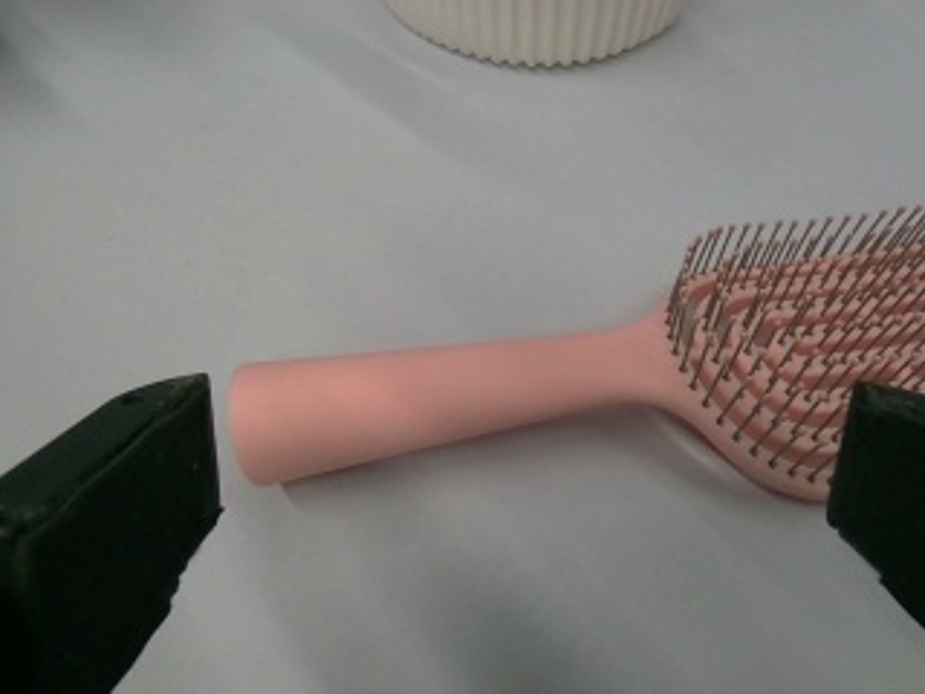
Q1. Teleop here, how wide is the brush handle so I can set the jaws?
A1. about 2.3 cm

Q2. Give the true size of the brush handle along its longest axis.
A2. about 10.1 cm

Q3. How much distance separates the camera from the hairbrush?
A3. about 16.4 cm

